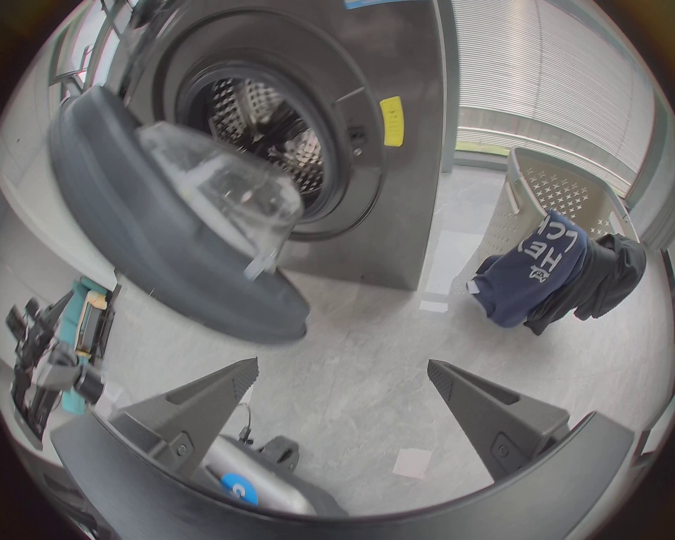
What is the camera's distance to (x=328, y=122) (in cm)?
18.5

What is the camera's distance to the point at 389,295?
1.866ft

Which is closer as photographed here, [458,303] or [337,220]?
[337,220]

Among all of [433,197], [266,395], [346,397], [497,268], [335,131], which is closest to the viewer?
[335,131]

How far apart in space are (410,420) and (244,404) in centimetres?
54.6

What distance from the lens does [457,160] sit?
737mm

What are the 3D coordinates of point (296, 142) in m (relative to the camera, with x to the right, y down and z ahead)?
(-0.137, -0.416, 0.513)

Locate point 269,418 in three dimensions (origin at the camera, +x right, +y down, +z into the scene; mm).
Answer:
(-224, 483, 474)

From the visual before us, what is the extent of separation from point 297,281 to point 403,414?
0.562 meters

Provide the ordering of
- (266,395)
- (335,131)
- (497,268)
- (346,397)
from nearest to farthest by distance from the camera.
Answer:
(335,131), (497,268), (346,397), (266,395)

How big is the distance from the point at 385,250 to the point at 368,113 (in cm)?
26.7

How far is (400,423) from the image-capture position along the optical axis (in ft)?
1.259

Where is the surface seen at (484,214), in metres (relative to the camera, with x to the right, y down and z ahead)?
(0.589, -0.223, 0.597)

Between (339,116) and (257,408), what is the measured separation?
778 millimetres

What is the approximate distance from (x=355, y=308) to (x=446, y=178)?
750mm

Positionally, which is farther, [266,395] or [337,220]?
[266,395]

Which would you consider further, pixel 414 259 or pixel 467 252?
pixel 467 252

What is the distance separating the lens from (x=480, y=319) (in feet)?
1.465

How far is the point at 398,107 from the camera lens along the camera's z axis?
0.142 metres

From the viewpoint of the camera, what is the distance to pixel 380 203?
272 millimetres

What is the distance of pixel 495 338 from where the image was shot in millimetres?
408

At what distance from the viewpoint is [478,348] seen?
0.413 m

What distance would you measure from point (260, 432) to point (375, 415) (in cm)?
39.0
